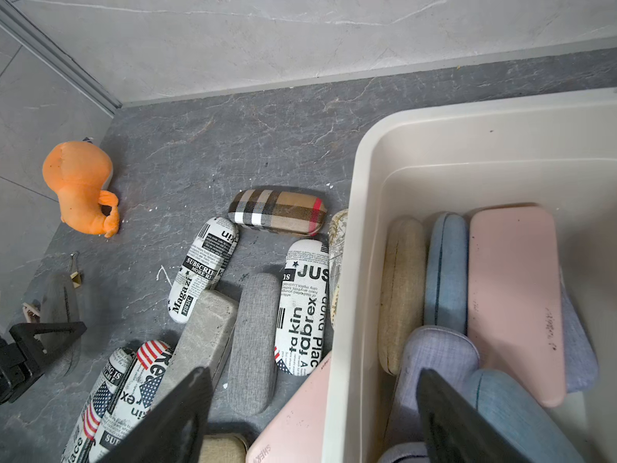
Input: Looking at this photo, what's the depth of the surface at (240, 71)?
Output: ~55.8 centimeters
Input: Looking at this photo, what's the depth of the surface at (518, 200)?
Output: ~24.6 centimeters
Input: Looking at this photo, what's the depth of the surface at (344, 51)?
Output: ~46.6 centimeters
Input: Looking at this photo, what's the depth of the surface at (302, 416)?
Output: ~28.2 centimeters
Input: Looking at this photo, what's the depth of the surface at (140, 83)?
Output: ~66.2 centimeters
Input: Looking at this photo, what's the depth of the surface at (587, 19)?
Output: ~34.5 centimeters
